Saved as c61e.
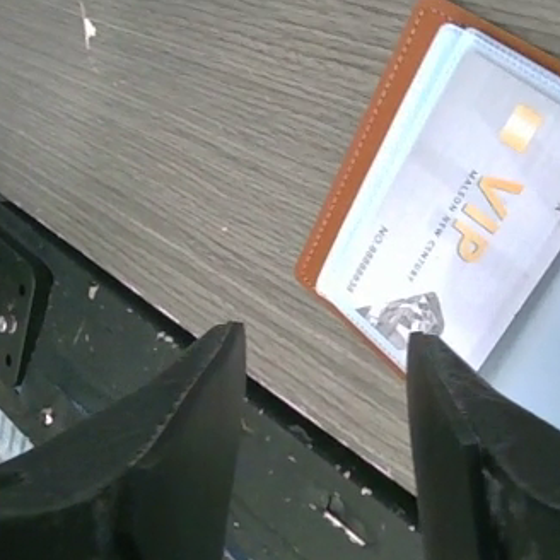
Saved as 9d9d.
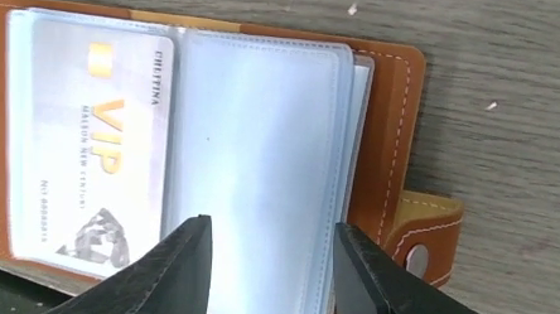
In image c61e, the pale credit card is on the right.
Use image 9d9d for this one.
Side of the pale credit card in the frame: left.
